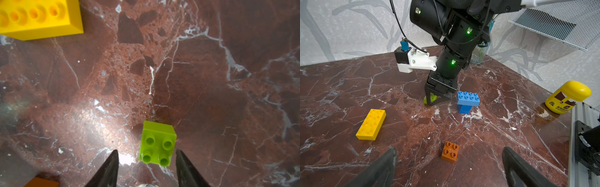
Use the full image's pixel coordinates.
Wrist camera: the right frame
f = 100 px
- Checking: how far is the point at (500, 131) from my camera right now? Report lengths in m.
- 0.316 meters
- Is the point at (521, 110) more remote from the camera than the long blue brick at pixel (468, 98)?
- yes
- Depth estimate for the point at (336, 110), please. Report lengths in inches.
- 10.1 inches
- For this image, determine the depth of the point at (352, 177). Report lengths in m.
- 0.185 meters
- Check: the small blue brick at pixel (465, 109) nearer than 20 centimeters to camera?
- no
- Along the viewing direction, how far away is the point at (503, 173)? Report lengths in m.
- 0.239 meters
